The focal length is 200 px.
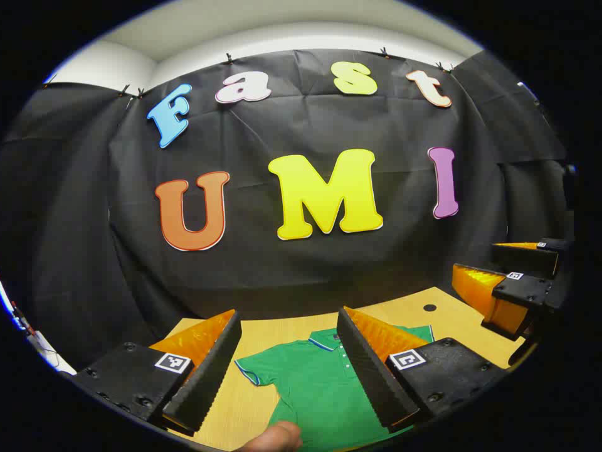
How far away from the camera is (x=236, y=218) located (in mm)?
616

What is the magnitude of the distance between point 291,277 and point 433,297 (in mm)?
594

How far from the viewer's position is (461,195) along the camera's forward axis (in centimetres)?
63.3

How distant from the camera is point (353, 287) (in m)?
0.649

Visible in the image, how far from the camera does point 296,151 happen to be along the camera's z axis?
61.9cm

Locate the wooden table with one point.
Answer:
(242,408)

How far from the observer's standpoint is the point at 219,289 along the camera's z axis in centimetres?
61.2

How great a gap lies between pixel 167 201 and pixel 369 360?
2.482 ft

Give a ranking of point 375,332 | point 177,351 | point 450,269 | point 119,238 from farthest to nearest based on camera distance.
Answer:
point 450,269 > point 119,238 > point 375,332 > point 177,351

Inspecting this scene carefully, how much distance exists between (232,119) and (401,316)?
1001 millimetres

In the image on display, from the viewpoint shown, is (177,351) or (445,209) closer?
(177,351)

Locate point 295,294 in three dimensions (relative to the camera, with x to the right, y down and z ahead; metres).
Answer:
(-0.018, 0.257, 0.633)

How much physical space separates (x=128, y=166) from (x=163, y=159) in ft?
0.589

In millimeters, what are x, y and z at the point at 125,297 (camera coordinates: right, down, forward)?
(-728, 336, 543)

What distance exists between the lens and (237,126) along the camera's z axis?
24.04 inches

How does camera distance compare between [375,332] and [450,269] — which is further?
[450,269]

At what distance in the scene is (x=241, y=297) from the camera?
620 millimetres

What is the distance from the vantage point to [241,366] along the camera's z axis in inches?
14.97
